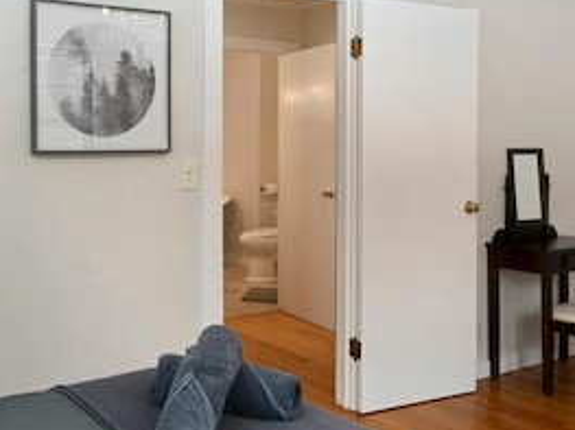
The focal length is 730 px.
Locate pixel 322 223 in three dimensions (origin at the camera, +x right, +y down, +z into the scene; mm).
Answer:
(230, 48, 5231)

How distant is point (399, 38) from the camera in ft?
11.8

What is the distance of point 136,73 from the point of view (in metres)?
2.83

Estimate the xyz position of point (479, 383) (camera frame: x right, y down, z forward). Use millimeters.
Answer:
(1028, 901, 4211)

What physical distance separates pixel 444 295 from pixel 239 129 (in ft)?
11.1

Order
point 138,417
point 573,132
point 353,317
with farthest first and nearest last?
1. point 573,132
2. point 353,317
3. point 138,417

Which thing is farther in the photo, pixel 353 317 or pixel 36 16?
pixel 353 317

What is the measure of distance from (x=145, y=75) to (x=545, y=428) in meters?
2.42

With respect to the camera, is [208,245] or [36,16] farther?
[208,245]

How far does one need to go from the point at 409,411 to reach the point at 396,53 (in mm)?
1766

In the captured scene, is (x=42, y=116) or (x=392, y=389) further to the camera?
(x=392, y=389)

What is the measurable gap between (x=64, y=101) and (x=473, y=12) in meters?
2.28

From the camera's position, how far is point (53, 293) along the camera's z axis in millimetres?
2714

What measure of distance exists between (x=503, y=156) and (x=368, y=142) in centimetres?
112

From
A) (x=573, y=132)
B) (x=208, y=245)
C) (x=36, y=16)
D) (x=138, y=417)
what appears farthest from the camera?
(x=573, y=132)

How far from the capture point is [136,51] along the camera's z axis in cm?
282

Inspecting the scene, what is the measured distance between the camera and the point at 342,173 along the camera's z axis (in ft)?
11.9

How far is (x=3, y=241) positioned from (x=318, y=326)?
309 cm

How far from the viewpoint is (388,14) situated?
356cm

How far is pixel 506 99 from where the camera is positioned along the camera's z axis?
169 inches

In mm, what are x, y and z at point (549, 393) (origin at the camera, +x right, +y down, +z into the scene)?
(1325, 903, 4010)

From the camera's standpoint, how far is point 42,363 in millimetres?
2723

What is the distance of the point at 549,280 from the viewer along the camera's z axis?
4026mm
